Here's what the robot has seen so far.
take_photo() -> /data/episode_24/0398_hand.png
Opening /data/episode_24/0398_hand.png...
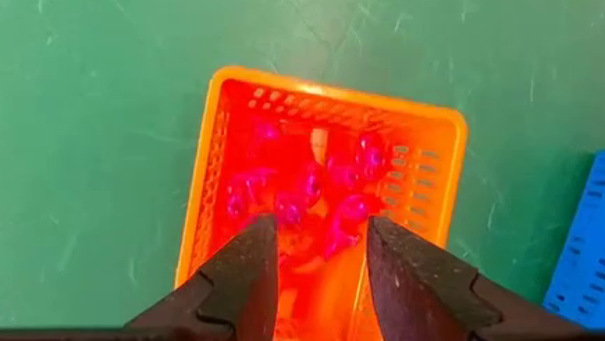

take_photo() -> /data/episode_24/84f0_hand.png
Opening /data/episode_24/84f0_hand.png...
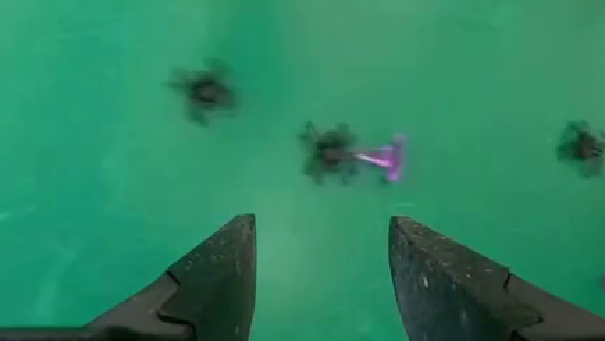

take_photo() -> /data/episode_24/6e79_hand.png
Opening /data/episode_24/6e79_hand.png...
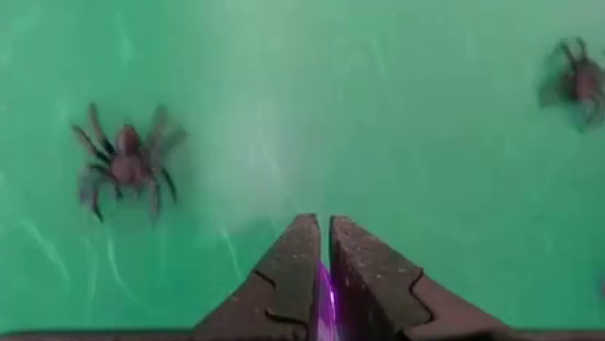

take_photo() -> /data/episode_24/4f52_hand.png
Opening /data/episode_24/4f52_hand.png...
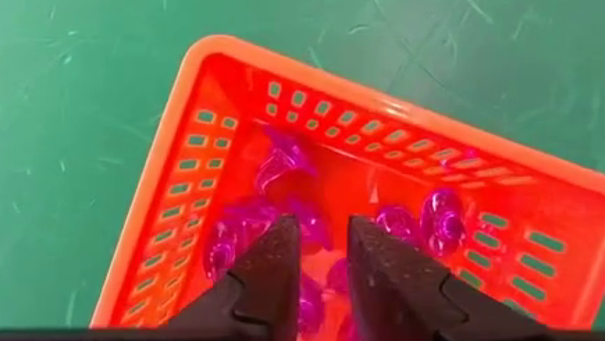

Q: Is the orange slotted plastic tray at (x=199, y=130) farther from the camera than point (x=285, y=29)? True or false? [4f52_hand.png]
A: false
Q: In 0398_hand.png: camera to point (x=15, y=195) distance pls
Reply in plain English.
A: Point (x=15, y=195) sits 8.6 inches from the camera.
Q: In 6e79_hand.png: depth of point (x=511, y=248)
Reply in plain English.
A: In camera coordinates, point (x=511, y=248) has a depth of 6.1 inches.
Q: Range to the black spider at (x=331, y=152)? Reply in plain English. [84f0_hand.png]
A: The distance between the lens and the black spider at (x=331, y=152) is 8.9 inches.
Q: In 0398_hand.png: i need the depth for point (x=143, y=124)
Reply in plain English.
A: The range from the camera to point (x=143, y=124) is 8.9 inches.
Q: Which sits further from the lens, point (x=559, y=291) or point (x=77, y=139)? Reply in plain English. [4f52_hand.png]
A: Of point (x=77, y=139) and point (x=559, y=291), the one sitting further away is point (x=77, y=139).
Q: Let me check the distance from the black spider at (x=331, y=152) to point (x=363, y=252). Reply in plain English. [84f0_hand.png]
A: The estimated distance from point (x=363, y=252) to the black spider at (x=331, y=152) is 2.0 inches.
